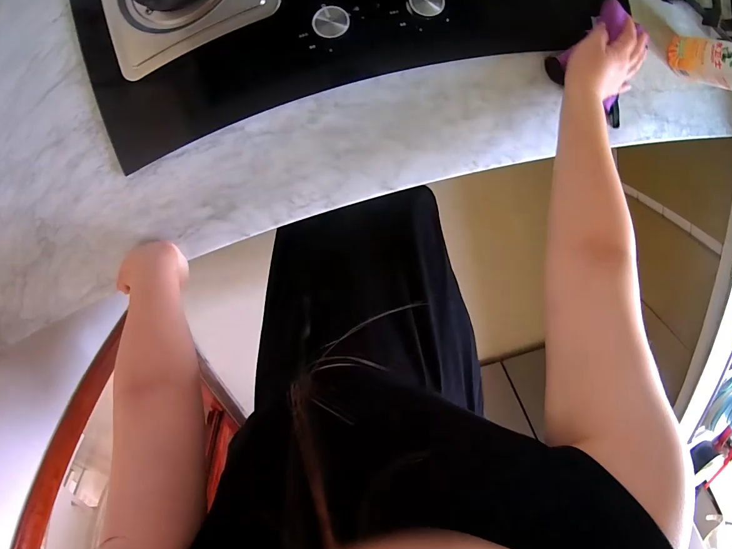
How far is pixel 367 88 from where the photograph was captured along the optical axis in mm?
412

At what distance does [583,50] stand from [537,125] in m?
0.124

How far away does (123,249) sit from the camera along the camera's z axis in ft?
1.590

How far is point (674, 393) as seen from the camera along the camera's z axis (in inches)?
40.36

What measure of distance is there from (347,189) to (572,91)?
301 millimetres

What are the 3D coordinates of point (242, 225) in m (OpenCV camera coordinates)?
(-0.161, -0.066, 0.481)

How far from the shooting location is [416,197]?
34.01 inches

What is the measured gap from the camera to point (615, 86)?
0.372 m

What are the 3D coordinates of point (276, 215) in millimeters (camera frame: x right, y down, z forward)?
(-113, -76, 477)

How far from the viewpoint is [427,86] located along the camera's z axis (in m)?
0.414

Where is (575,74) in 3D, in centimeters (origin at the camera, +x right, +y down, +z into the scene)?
(23.6, -24.0, 35.1)

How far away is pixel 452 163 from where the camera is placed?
466 mm

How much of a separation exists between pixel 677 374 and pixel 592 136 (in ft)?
3.922

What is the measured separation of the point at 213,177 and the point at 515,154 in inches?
15.26

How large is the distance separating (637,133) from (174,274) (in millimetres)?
675

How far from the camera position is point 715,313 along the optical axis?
2.353 ft

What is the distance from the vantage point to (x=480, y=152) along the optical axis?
458 mm
